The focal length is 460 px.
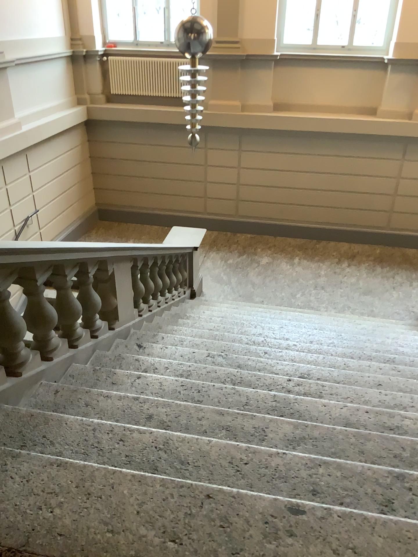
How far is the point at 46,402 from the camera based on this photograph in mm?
2289

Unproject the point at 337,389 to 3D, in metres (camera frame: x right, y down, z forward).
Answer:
(0.82, 0.75, 2.94)

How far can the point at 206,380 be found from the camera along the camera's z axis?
2869 millimetres

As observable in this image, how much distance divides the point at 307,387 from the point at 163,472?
1.42 m

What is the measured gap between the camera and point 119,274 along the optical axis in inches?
142

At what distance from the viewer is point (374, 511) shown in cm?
162

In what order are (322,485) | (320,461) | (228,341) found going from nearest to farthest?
(322,485), (320,461), (228,341)

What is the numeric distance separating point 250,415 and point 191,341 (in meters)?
1.50

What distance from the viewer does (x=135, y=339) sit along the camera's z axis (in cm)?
367

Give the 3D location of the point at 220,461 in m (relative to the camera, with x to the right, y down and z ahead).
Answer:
(0.05, 0.78, 1.90)

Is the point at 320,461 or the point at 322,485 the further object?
the point at 320,461

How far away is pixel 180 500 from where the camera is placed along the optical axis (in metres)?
1.56

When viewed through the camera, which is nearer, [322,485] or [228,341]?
[322,485]

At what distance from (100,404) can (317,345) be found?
2.28 meters

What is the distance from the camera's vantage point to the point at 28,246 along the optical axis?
7.21 feet

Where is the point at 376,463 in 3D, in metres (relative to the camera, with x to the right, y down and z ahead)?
(0.71, 0.80, 1.93)

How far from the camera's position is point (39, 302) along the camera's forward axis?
2430 millimetres

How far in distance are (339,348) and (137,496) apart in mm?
2793

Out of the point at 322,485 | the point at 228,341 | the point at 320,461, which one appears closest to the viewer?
the point at 322,485

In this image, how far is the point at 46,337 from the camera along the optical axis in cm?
254

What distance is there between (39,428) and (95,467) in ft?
1.54

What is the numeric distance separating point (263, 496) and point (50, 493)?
2.39 ft
